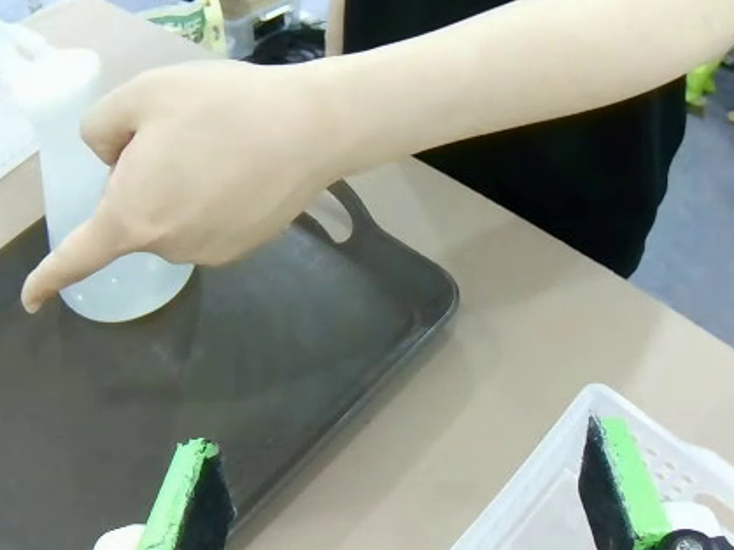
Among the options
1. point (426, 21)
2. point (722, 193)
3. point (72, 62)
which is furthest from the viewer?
point (722, 193)

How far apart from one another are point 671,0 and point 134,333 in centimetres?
38.5

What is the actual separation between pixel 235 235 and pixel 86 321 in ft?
0.735

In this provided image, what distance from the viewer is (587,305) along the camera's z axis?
1.395ft

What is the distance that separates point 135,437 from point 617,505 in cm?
32.6

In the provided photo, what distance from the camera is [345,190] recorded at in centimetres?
44.7

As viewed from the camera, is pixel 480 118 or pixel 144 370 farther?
pixel 144 370

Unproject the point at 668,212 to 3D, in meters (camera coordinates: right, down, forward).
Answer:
(0.861, -0.184, 1.680)

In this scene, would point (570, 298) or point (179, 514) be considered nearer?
point (179, 514)

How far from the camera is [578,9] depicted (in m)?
0.270

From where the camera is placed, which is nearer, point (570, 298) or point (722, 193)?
point (570, 298)

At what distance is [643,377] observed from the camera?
0.388m

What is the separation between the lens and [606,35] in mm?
273

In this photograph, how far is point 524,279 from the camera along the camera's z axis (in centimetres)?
44.1

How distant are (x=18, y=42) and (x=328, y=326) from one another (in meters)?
0.465

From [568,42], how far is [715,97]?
2252 mm

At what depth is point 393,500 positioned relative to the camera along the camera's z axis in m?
0.342

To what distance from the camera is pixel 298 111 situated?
23.9 cm

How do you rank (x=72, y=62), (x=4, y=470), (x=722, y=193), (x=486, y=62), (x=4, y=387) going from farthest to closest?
(x=722, y=193) → (x=4, y=387) → (x=4, y=470) → (x=72, y=62) → (x=486, y=62)

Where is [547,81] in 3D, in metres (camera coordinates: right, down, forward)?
(0.081, -0.088, 0.271)

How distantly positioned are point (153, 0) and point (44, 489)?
8.639ft

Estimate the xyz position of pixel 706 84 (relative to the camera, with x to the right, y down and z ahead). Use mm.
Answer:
(1268, -727, 2084)

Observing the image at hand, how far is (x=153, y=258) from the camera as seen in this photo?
0.392 meters
